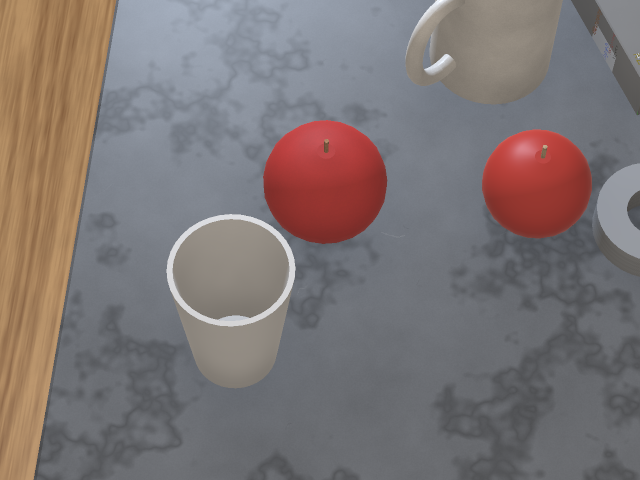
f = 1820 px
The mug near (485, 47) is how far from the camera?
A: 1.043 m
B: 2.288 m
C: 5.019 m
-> A: 1.043 m
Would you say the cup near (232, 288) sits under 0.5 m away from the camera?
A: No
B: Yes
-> A: No
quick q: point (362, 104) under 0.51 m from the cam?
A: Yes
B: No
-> B: No
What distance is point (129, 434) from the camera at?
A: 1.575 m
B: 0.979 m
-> B: 0.979 m
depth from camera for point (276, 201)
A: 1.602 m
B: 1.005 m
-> B: 1.005 m
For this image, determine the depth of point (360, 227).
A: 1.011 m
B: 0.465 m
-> A: 1.011 m
